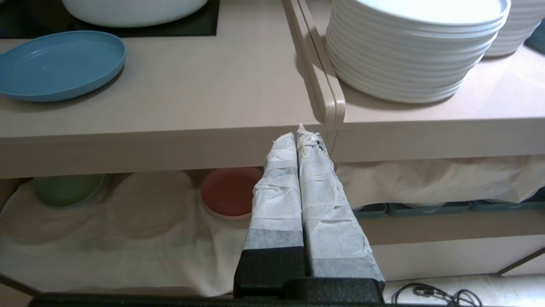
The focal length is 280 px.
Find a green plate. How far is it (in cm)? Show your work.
Location: (68, 189)
Edge pixels: (35, 192), (98, 189)
Apparent span = √((98 − 35)² + (192 − 189)²) = 63 px
Actual span ≈ 17.3 cm
Distance = focal length × actual span ÷ apparent span = 280 × 17.3 ÷ 63 = 76.9 cm
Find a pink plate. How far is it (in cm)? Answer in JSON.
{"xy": [230, 192], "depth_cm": 77.7}
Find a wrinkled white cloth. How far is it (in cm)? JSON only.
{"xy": [106, 256], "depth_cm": 69.9}
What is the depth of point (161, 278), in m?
0.766
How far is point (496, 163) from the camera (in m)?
0.649
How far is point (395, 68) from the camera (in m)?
0.365
